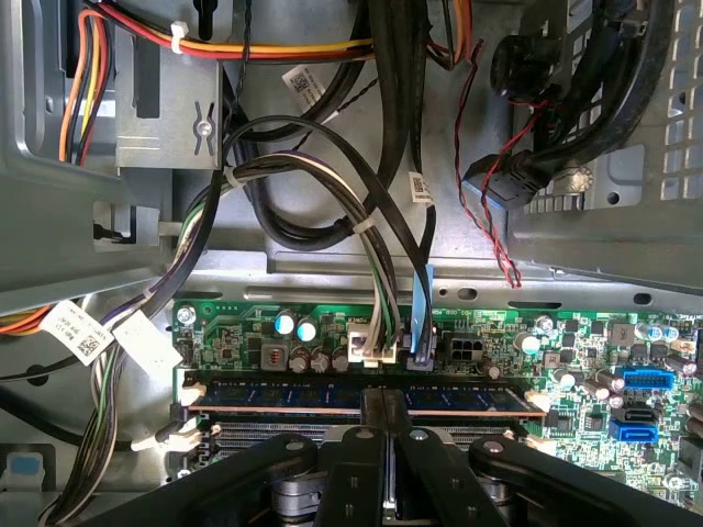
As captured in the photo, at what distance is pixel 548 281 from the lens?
0.669ft

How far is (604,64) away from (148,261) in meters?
0.16

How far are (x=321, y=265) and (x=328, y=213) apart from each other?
2.4cm

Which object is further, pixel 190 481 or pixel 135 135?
pixel 135 135

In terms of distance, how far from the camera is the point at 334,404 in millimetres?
171

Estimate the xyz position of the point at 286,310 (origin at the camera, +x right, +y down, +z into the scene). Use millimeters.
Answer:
(-29, 18, 188)

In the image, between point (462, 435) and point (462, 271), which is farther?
point (462, 271)

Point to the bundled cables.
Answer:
(385, 253)

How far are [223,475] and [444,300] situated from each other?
134 millimetres

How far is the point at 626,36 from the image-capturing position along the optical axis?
0.10 meters

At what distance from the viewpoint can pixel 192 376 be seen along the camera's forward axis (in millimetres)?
188

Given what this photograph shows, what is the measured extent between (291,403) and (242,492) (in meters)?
0.08

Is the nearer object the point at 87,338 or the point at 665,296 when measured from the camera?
the point at 87,338

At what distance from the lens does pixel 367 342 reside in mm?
163

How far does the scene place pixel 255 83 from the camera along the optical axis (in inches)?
7.49

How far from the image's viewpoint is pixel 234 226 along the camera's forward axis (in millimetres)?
198

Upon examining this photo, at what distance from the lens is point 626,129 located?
112mm

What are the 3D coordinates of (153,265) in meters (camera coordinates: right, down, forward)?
(-0.076, -0.001, 0.164)
